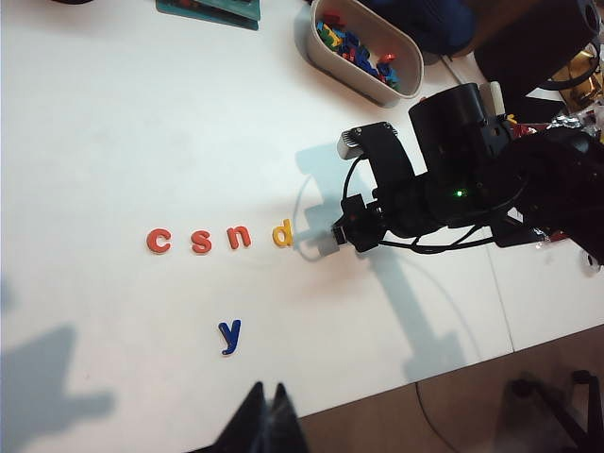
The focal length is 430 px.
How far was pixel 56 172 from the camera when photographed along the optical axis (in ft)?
1.327

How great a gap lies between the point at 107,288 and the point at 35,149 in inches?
5.73

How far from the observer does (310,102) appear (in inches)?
22.85

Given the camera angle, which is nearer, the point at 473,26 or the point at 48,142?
the point at 48,142

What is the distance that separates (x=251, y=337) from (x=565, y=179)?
0.322 meters

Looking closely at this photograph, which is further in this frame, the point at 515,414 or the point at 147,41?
the point at 515,414

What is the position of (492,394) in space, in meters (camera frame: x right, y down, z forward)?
(0.684, 0.629, 1.619)

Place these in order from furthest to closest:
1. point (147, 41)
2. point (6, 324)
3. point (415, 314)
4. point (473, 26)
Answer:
point (473, 26), point (415, 314), point (147, 41), point (6, 324)

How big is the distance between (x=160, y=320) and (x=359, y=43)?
48.1 cm

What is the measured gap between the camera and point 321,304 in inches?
19.94

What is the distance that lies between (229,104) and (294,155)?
10.0 centimetres

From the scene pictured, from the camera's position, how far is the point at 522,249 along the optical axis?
72.4 cm

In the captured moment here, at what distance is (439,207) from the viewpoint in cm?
38.6

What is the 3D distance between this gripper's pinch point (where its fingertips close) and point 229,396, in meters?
0.364

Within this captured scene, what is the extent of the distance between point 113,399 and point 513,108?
31.98 inches

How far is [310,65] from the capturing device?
1.965 feet

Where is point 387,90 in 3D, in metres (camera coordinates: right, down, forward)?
(0.108, -0.193, 0.600)

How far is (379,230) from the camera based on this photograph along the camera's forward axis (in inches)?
17.73

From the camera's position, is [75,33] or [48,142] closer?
[48,142]

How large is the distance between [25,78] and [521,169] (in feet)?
1.474

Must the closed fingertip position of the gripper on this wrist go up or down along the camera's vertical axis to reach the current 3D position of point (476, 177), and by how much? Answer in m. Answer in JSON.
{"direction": "up", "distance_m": 0.078}

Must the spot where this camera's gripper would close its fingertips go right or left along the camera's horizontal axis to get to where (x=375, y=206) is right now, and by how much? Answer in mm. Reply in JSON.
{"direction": "right", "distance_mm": 77}

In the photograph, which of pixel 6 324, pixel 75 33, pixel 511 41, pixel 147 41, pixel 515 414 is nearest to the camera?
pixel 6 324

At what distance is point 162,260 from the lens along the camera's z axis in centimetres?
43.0

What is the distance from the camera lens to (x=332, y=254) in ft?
1.749

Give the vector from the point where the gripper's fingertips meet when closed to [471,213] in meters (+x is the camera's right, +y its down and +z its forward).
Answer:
(0.148, -0.050, 0.275)

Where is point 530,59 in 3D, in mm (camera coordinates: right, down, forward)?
(393, -300, 768)
